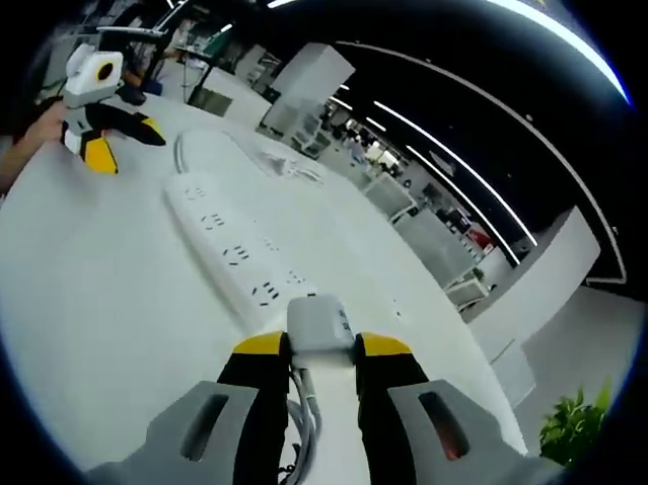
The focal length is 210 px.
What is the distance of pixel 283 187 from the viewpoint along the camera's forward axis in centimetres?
45.1

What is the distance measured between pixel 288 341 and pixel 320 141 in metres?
3.45

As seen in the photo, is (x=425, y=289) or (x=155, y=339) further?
(x=425, y=289)

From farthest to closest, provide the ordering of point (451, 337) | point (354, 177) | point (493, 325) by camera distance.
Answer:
point (354, 177) > point (493, 325) > point (451, 337)

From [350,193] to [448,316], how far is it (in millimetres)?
615

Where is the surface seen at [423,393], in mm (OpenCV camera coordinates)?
(33, 50, 53)

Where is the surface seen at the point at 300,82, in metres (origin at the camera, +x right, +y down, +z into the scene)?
(-0.477, -3.335, 3.575)

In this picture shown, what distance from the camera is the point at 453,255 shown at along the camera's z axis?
2.993 ft

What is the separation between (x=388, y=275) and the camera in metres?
0.50

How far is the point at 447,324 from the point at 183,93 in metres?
2.28

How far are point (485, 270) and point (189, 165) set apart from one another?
4.67 m

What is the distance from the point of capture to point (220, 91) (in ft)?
4.67

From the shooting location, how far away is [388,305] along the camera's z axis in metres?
0.39

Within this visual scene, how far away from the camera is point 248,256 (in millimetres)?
195

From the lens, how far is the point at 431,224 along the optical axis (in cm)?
103.2

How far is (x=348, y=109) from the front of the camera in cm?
465.6

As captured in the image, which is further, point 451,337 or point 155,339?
point 451,337

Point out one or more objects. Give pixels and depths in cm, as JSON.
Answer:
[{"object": "white charger", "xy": [317, 326], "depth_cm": 11.0}]
